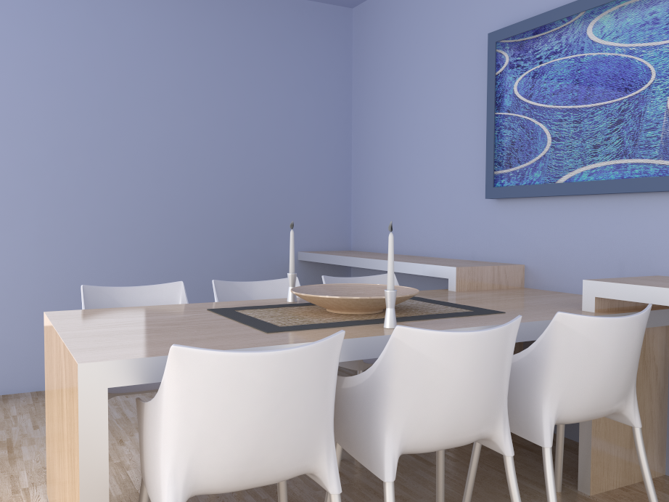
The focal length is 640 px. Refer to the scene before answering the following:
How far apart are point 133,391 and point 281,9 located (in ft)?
10.4

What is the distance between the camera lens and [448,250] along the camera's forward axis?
399 centimetres

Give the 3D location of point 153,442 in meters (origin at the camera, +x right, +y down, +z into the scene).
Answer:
(-0.43, 0.46, 1.53)

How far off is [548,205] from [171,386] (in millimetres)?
2412

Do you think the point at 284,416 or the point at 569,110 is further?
the point at 569,110

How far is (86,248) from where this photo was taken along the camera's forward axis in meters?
4.08

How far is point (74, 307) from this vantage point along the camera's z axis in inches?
160

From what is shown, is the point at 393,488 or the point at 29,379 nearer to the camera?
the point at 393,488

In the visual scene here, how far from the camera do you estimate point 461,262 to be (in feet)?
11.7

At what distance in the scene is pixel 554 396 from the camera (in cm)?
202

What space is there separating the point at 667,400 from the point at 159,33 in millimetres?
3625

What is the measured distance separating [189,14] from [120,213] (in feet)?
4.69

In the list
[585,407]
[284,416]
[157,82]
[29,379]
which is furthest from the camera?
[157,82]

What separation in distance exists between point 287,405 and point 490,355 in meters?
0.61

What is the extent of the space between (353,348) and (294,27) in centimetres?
342

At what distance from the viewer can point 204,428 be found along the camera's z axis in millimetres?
1443

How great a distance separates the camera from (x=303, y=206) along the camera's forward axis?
4811mm

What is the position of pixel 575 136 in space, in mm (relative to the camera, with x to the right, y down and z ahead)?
(1130, -534, 3040)

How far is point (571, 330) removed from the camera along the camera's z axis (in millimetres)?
1981

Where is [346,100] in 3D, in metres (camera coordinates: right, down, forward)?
(0.09, -1.15, 4.95)

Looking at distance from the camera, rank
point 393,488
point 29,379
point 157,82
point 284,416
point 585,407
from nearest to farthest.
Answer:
1. point 284,416
2. point 393,488
3. point 585,407
4. point 29,379
5. point 157,82

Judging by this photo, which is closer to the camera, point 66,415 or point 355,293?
point 66,415

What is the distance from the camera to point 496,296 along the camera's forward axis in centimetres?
303
